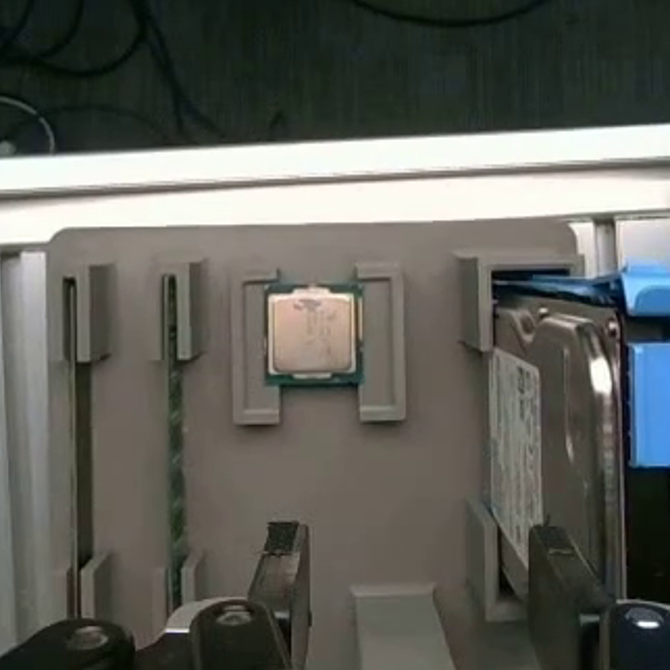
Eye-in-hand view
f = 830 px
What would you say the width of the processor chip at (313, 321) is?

About 0.034 m, judging by the image.

